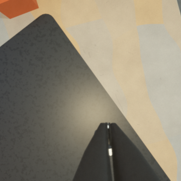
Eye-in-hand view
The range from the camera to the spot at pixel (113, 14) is 21.9 cm.
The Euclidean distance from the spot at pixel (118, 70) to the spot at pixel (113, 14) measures 7.2 cm.
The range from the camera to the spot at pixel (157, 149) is 21.5 cm.
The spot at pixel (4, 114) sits 23.3 cm from the camera.
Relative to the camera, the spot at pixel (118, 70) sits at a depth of 21.9 cm.
